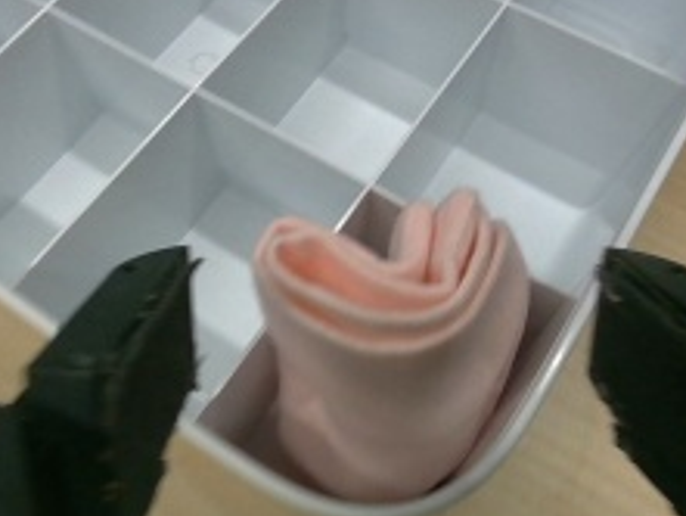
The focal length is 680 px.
What's the camera depth reading for the surface at (156, 20)? Round it.
=> 26 centimetres
What's the camera depth reading for the surface at (336, 169)? Round it.
=> 18 centimetres
What's the camera depth reading for the surface at (588, 492)? Round it.
=> 20 centimetres
What's the camera depth reading for the surface at (203, 312)? Round it.
=> 23 centimetres
What's the camera depth reading for the surface at (138, 104)? Round it.
=> 23 centimetres
What's the camera depth reading for the surface at (631, 163)? Round it.
=> 22 centimetres
What is the depth value of the surface at (349, 129)? Round it.
=> 26 centimetres
What is the direct line distance between the surface at (203, 312) and the surface at (138, 104)? Round it.
=> 8 centimetres
